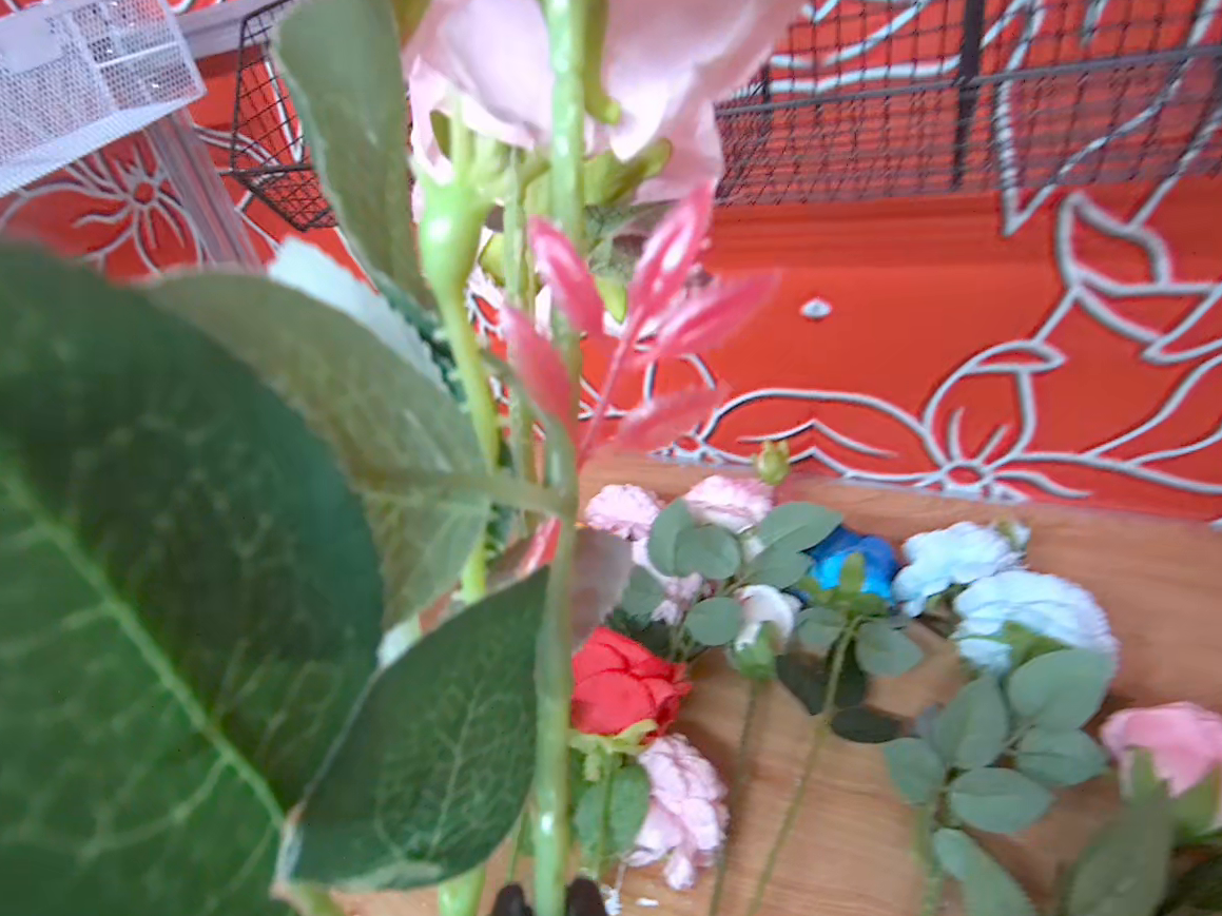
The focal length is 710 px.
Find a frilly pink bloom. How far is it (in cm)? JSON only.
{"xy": [687, 791], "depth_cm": 38.6}
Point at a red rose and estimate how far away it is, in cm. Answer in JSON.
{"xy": [631, 685], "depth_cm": 39.2}
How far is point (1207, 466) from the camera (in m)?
0.480
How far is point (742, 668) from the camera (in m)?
0.466
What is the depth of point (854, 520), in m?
0.566
